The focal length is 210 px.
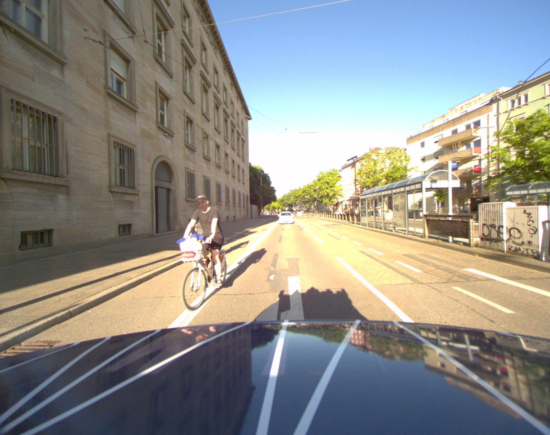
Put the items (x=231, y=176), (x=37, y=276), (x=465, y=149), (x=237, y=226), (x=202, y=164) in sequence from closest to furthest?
(x=37, y=276)
(x=202, y=164)
(x=237, y=226)
(x=231, y=176)
(x=465, y=149)

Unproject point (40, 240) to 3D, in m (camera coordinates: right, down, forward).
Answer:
(-7.25, 0.70, 7.03)

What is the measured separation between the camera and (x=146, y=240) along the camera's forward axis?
11.6 m

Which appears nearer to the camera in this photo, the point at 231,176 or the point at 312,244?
the point at 312,244

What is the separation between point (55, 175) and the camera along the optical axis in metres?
7.19

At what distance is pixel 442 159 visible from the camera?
107 feet

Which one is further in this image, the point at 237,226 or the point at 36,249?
the point at 237,226

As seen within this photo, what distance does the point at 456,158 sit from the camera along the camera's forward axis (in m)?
30.4

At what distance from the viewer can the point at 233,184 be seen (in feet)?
96.4

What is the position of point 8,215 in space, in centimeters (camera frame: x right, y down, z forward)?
(-708, -7, 608)

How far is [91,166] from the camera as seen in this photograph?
335 inches

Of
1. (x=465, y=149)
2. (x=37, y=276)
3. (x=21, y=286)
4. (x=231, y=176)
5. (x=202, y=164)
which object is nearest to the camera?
(x=21, y=286)

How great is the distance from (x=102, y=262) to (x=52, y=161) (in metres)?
3.57

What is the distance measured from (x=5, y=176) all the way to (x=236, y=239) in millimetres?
9052

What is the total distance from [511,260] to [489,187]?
2553cm

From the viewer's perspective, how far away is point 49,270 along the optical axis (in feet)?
20.2

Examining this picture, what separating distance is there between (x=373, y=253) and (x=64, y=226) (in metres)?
10.7

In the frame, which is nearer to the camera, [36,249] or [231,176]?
[36,249]

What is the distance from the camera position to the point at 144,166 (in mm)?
11492

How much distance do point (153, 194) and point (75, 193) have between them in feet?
13.7

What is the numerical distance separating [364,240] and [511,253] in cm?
561

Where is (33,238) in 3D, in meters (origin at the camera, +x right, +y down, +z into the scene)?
(-7.28, 0.63, 6.87)

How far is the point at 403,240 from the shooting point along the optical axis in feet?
32.6
